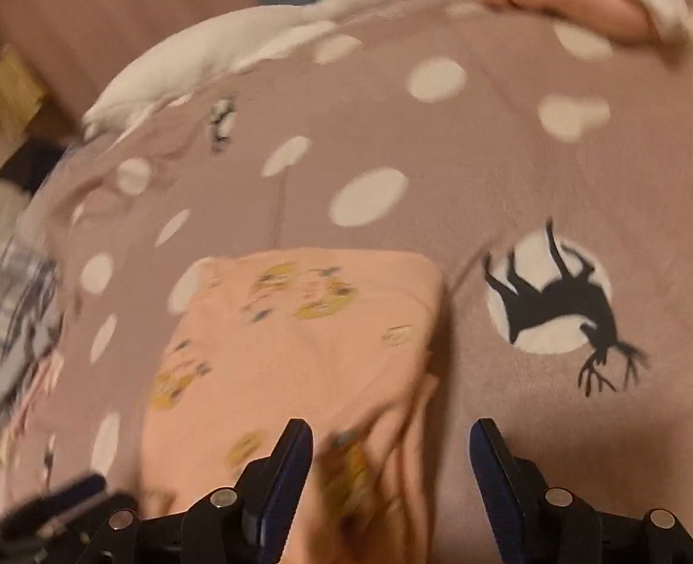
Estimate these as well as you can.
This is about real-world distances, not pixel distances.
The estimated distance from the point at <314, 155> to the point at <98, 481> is 375 millimetres.
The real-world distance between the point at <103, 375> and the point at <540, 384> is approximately 444 millimetres.
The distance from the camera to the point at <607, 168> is 203 millimetres.
